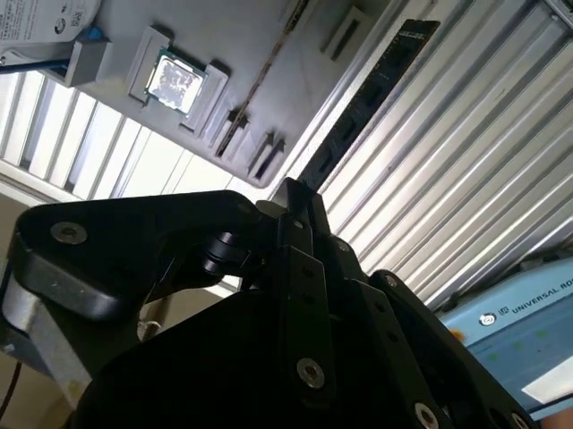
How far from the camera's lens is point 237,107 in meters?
0.278

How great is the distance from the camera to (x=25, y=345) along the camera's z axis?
73 mm

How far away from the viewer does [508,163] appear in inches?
12.16

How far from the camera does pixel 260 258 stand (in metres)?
0.111

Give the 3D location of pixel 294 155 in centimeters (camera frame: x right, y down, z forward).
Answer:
(0.7, -5.0, 30.6)

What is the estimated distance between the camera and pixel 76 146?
304mm

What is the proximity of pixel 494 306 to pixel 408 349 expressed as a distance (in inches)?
12.89

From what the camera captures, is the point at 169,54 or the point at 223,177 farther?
the point at 223,177

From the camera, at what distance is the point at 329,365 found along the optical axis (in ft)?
0.218

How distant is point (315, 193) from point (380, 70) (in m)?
0.055

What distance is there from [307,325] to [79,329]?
4.3cm

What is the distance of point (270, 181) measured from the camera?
0.312 metres

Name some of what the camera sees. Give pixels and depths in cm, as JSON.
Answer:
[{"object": "gray holder", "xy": [241, 45], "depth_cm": 25.7}, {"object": "ribbed tabletop", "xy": [465, 161], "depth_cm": 30.8}, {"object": "ram", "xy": [371, 94], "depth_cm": 13.7}]

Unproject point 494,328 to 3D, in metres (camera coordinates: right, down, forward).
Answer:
(0.215, 0.118, 0.360)

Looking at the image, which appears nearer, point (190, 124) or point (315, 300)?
point (315, 300)

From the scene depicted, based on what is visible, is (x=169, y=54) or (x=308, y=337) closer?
(x=308, y=337)

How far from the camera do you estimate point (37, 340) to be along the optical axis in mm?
68

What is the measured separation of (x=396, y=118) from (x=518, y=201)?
0.484ft
